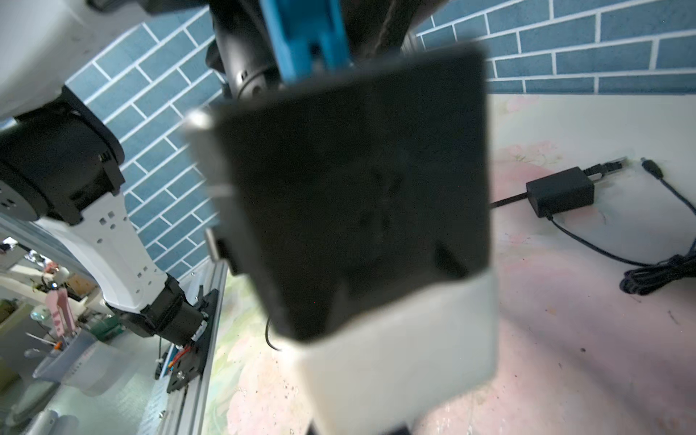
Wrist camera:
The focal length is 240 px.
The fingertips would draw level with the small adapter after a forward move of 180 millimetres.
Before approaching the small adapter, the arm must first move 220 millimetres to the right and 3 millimetres up.
